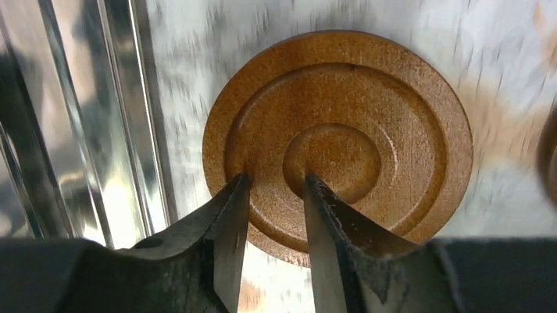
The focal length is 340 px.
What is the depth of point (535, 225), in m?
0.150
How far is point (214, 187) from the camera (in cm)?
15.6
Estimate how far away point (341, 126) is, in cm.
13.9
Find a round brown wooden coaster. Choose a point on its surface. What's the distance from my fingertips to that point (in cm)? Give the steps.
Where the fingertips would meet: at (276, 181), depth ≈ 14.9 cm
Round brown wooden coaster: at (337, 108), depth ≈ 13.6 cm
Ahead = object depth - fingertip depth = 13.6 - 14.9 = -1.3 cm
Right of the fingertips ≈ 2.5 cm
Down from the fingertips ≈ -3.1 cm
Distance = √(ahead² + right² + down²) = √((-1.3)² + 2.5² + (-3.1)²) = 4.2 cm
